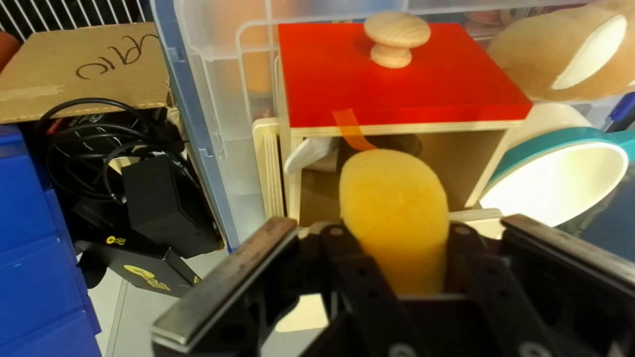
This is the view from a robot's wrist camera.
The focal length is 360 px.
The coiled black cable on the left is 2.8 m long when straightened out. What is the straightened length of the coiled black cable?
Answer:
2.8 m
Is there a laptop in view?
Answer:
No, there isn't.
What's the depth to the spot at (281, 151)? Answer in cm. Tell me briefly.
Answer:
It's about 25.0 cm away.
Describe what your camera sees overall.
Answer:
Your gripper is at the bottom of the view, with a soft yellow object in front of a small wooden box that has a red top and a round wooden knob. Around it are a clear plastic bin and a white and teal item. To the left are a cardboard box, black cables and boxes, and something blue with drawers or panels.
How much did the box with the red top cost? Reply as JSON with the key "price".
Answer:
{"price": "can't tell from the photo"}
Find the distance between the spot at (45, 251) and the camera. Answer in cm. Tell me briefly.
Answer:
About 40.8 cm.
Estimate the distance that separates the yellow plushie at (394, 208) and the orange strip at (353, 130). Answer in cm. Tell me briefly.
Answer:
They're about 5.1 cm apart.
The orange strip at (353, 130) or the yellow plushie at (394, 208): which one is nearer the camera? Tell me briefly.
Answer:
It looks like the yellow plushie is nearer.
